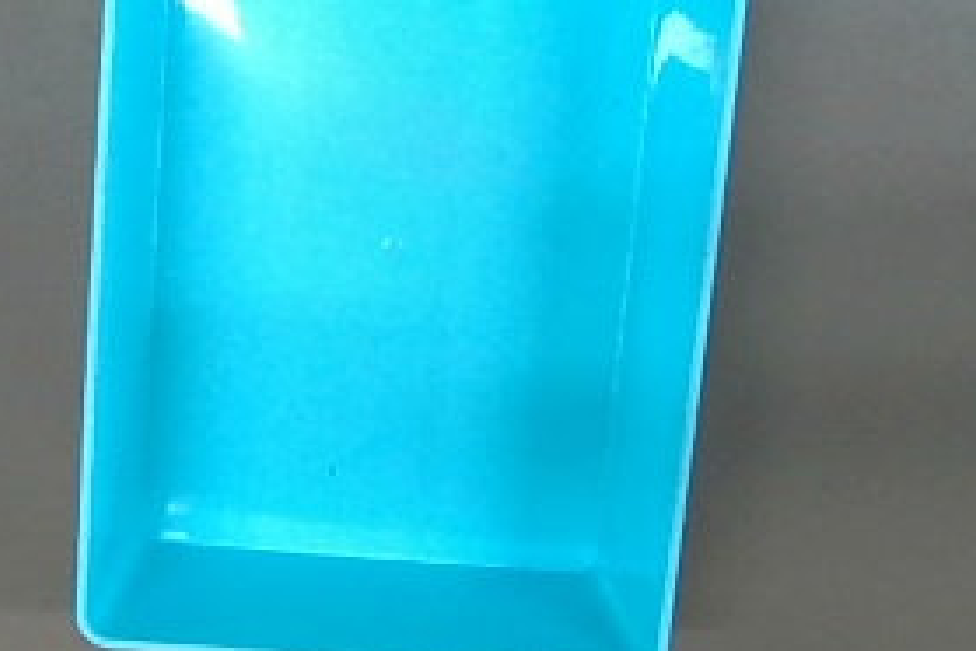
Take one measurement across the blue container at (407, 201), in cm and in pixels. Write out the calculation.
Actual size ≈ 24.6 cm
Edge pixels: (95, 238), (713, 281)
Size in pixels = √((713 - 95)² + (281 - 238)²) = 619 px
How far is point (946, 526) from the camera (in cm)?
64.8
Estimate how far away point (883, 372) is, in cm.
63.6
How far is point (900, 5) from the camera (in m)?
0.61
